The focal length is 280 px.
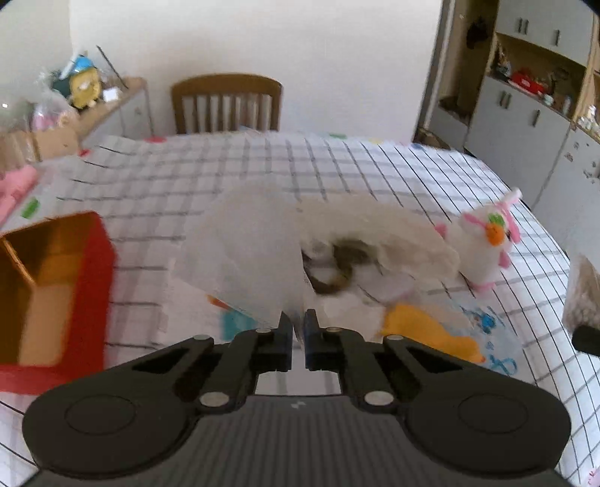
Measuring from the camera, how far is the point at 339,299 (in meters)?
0.262

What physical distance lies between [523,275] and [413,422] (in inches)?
15.90

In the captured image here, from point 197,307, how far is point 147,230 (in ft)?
0.518

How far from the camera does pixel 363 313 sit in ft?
0.799

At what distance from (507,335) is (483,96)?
2.579 metres

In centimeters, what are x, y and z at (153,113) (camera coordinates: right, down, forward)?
(-62.3, -59.0, 100.1)

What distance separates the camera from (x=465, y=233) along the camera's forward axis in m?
0.265

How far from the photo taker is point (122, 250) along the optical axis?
29.0 centimetres

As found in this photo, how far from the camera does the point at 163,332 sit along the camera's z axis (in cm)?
20.4

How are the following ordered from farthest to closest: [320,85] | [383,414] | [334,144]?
[320,85]
[334,144]
[383,414]

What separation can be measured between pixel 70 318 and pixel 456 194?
1.844ft

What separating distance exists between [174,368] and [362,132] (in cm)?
137.7

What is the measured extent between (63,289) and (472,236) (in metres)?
0.464

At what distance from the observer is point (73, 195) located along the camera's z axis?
1.145 feet

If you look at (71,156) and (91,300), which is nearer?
(91,300)

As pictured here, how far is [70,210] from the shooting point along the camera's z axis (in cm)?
33.0

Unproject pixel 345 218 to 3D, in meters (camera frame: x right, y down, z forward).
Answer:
(0.046, -0.030, 0.266)

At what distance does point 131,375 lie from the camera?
0.060 meters

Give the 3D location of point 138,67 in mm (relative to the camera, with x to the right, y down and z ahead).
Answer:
(-652, -747, 838)

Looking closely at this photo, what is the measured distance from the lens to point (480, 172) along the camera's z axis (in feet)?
1.756

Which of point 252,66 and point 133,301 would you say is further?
point 252,66

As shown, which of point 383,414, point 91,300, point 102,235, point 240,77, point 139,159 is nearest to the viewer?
point 383,414

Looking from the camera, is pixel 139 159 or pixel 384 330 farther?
pixel 139 159
